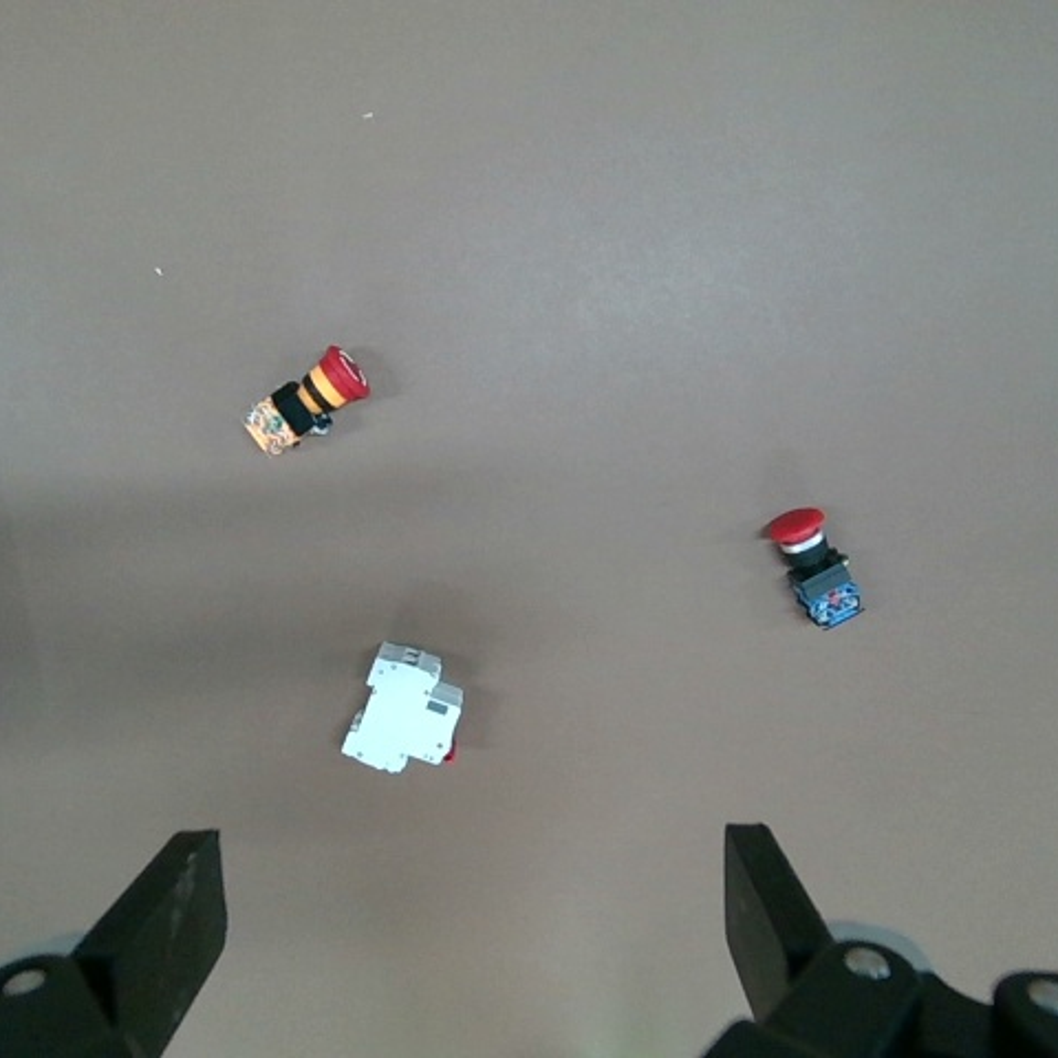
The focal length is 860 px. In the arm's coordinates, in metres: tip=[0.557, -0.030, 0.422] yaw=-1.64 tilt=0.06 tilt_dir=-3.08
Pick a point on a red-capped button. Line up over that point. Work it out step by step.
Red-capped button: at (796, 527)
Going straight down, the gripper lands at: (502, 512)
Gap right in the image ≈ 0.194 m
Gap up in the image ≈ -0.011 m
Image right, in the arm's axes = (cos(yaw), sin(yaw)) = (cos(-1.64), sin(-1.64)) = (-0.069, -0.998)
Image up, in the arm's axes = (-sin(yaw), cos(yaw)) = (0.998, -0.069)
Move = gap right × image right + gap up × image up = 0.194 × (-0.069, -0.998) + (-0.011) × (0.998, -0.069) = (-0.024, -0.193) m
Target = tip + move = (0.557, -0.030) + (-0.024, -0.193) = (0.533, -0.223) m
Length of the move = √((-0.024)² + (-0.193)²) = 0.194 m
Lined up before the move (within 0.02 m)? 0.194 ≥ 0.02, so no
